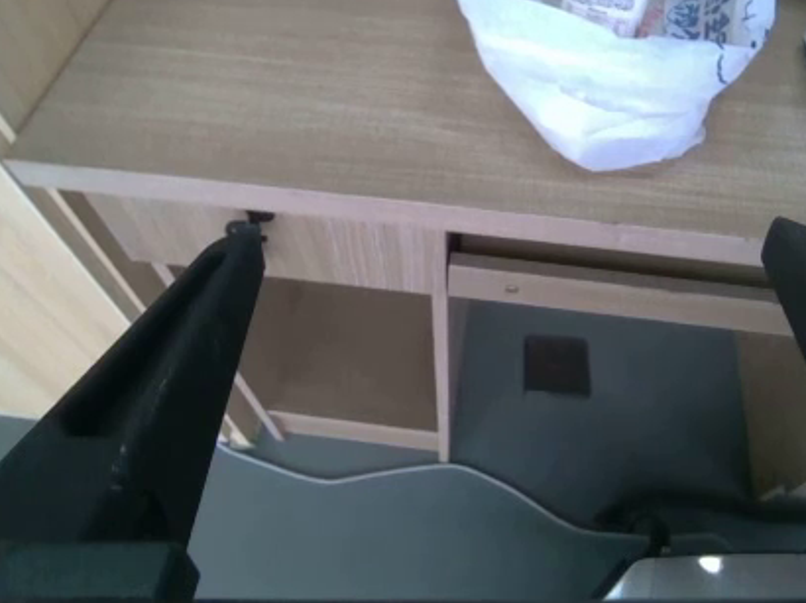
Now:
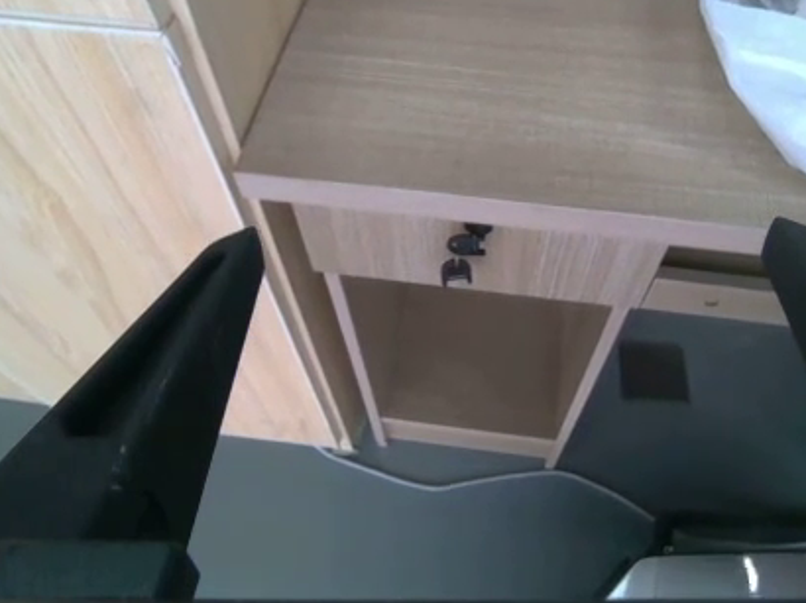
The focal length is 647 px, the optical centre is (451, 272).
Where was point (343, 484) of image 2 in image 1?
[246, 480]
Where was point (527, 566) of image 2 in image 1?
[414, 558]
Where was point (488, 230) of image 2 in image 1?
[270, 217]
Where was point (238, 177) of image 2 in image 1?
[10, 164]
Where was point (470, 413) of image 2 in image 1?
[356, 406]
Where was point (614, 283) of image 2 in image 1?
[411, 270]
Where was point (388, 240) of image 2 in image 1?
[181, 227]
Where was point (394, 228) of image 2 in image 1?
[182, 215]
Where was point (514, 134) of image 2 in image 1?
[288, 121]
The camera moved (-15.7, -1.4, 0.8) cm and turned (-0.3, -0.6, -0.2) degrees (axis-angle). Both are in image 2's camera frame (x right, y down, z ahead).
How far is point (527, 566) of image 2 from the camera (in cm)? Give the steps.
In image 1: (414, 558)
Lens distortion: small
Corrected for the turn = (414, 558) rotated by (0.3, 0.6, 0.2) degrees = (420, 554)
Parallax in x = 420 − 527 = -107 px
Pixels from centre = 420 − 451 = -31 px
Depth = (focal length × move right − pixels from centre × move ahead) / parallax = (647 × (-15.7) − (-31) × 0.8) / (-107) = (-10157.9 − (-24.8)) / (-107) = -10133.1 / (-107) = 94.7 cm
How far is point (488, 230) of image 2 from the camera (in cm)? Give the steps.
In image 1: (270, 217)
Lens distortion: small
Corrected for the turn = (270, 217) rotated by (0.3, 0.6, 0.2) degrees = (277, 213)
Parallax in x = 277 − 488 = -211 px
Pixels from centre = 277 − 451 = -174 px
Depth = (focal length × move right − pixels from centre × move ahead) / parallax = (647 × (-15.7) − (-174) × 0.8) / (-211) = (-10157.9 − (-139.2)) / (-211) = -10018.7 / (-211) = 47.5 cm
